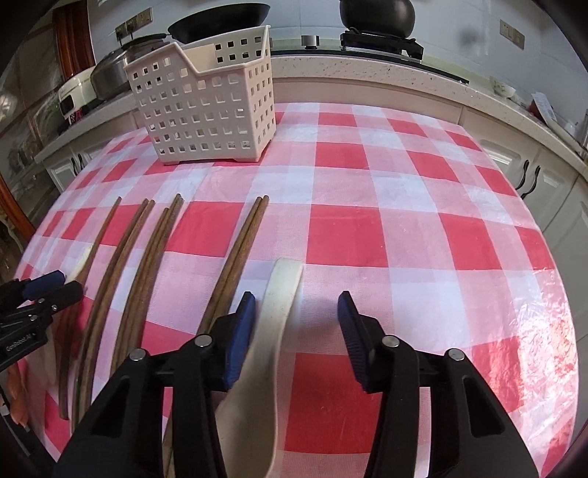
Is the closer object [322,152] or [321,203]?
[321,203]

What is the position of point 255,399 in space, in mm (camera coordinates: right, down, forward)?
(-19, 76, 89)

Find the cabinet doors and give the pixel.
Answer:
(529, 177)

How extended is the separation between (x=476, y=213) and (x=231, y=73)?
0.261m

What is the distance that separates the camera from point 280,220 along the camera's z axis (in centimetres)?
17.3

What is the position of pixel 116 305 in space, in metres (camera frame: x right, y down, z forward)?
(-0.138, 0.048, 0.130)

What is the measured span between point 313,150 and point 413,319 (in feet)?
0.652

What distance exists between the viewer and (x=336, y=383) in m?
0.101

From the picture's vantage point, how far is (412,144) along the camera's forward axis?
0.252 metres

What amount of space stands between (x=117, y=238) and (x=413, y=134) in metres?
0.394

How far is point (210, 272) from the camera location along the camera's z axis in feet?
0.481

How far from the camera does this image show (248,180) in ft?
0.685

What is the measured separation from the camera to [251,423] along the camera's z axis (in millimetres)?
83

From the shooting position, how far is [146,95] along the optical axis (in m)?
0.166

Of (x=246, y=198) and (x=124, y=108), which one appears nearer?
(x=246, y=198)

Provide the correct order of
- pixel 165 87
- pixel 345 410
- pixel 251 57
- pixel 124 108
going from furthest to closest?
pixel 124 108
pixel 251 57
pixel 165 87
pixel 345 410

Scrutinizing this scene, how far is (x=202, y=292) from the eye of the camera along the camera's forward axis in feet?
0.451

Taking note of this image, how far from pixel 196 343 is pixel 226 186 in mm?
163
